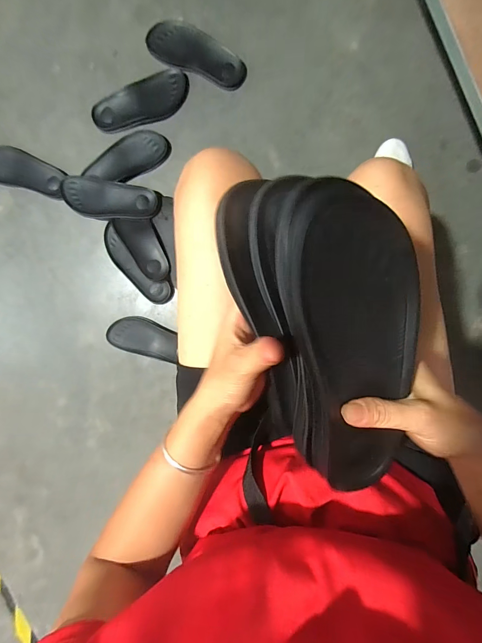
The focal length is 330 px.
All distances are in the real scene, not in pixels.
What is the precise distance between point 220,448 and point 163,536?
9.5 centimetres

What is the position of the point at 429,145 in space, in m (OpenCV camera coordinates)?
(0.430, -0.402, 0.747)

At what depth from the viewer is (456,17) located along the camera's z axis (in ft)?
1.787

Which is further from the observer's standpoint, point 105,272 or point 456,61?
point 105,272

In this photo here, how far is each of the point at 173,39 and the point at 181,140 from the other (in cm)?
20.6

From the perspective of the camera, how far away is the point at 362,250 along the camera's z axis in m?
0.214

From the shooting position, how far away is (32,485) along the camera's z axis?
0.899 m

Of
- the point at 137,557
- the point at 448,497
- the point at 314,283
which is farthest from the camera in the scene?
the point at 448,497

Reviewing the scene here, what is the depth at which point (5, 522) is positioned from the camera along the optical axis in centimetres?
91.8

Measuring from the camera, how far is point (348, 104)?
75.0 centimetres

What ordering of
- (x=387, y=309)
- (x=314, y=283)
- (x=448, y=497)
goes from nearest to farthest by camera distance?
(x=314, y=283) < (x=387, y=309) < (x=448, y=497)

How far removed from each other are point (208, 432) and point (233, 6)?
94.3cm

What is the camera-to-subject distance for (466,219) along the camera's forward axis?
29.18 inches

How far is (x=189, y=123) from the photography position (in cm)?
76.5

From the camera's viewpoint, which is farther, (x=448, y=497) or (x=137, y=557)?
(x=448, y=497)

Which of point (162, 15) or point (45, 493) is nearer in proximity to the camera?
point (162, 15)

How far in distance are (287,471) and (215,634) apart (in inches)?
5.71

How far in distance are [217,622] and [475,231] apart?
33.70 inches

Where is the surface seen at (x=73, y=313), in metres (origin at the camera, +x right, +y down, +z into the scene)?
(-0.439, -0.021, 0.855)

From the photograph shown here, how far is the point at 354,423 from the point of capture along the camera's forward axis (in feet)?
0.781

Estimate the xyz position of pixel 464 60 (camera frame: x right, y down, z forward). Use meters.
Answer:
(0.379, -0.442, 0.555)

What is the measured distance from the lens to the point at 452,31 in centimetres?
55.7

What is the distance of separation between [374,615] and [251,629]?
80 mm
